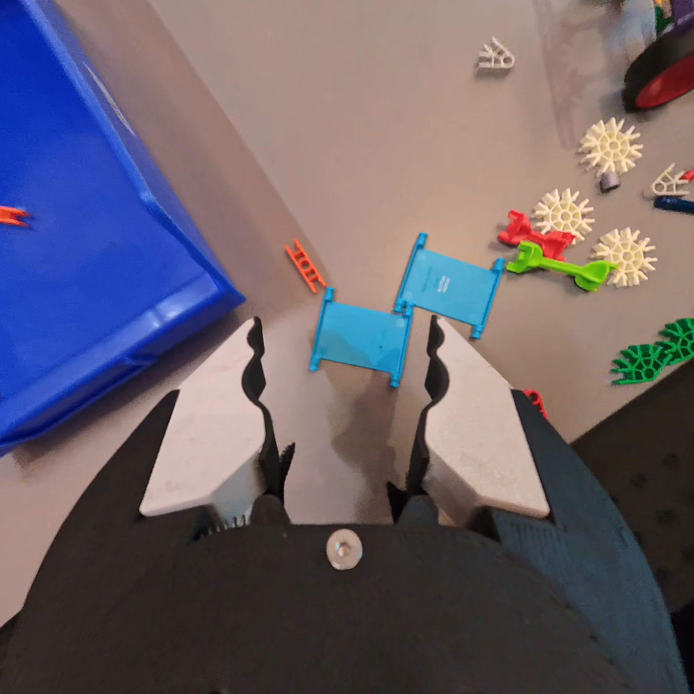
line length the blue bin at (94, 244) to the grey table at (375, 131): 20.6cm.
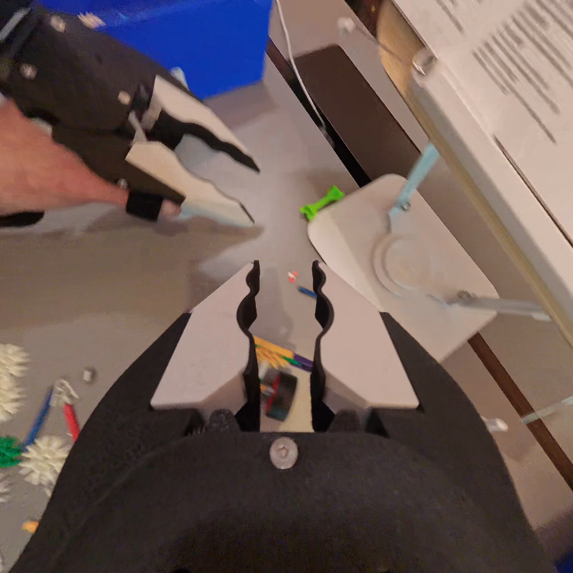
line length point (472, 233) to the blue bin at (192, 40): 40.5cm.
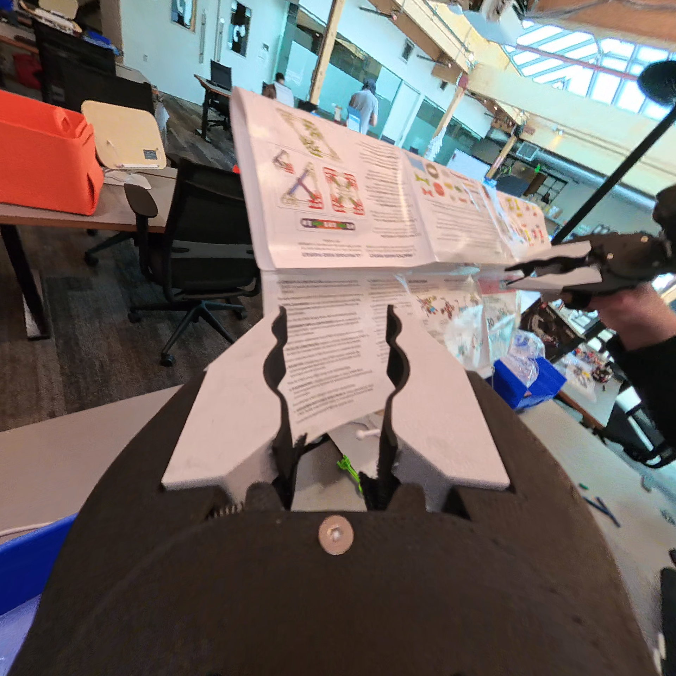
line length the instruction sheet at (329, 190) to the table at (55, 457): 40.3cm.
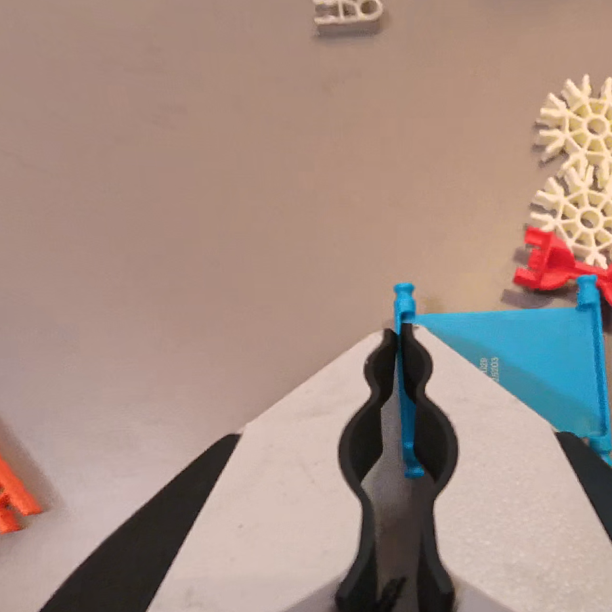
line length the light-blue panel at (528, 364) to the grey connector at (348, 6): 14.2cm.
